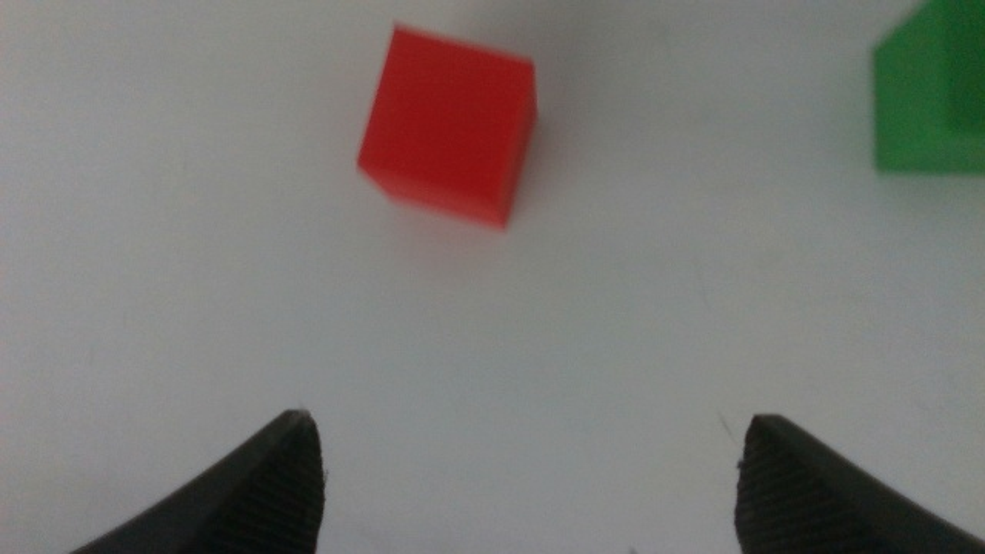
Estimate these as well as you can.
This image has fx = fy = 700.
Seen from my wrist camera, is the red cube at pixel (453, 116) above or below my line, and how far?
up 4.1 cm

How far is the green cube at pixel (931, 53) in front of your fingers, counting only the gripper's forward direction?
13.8 cm

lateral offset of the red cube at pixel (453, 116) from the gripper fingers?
left 2.0 cm

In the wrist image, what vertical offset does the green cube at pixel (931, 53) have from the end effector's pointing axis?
up 6.0 cm

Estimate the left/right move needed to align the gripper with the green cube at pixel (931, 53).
right 13.5 cm

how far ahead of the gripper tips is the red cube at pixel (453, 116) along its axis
13.1 cm

